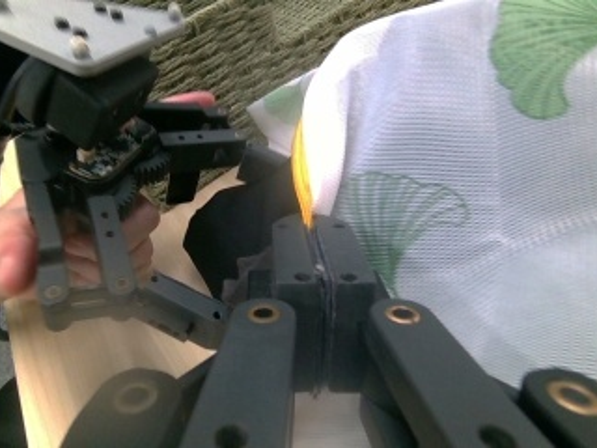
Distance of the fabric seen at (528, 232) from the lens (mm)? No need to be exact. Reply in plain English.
The distance from the camera to the fabric seen at (528, 232) comes out to 111 mm.
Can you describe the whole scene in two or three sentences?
A dark gripper with its jaws closed is in the foreground, next to a white mesh textile printed with green fan-shaped leaves. On the left, a hand is by a second dark gripper mechanism with a light plate on top. A pale wooden surface and a woven, rope-like material are also in view.
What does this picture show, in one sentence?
It shows a close-up of a closed robotic gripper beside a leaf-patterned mesh textile, with a similar gripper and a person's hand to the left.
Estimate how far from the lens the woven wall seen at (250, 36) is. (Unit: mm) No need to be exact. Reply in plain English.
The estimated depth of the woven wall seen at (250, 36) from the camera is 294 mm.
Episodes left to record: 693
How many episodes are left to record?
693 episodes
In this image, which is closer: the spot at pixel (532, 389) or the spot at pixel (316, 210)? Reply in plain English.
Depth-wise, of the spot at pixel (532, 389) and the spot at pixel (316, 210), the nearer is the spot at pixel (532, 389).
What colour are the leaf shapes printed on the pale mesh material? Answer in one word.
Green
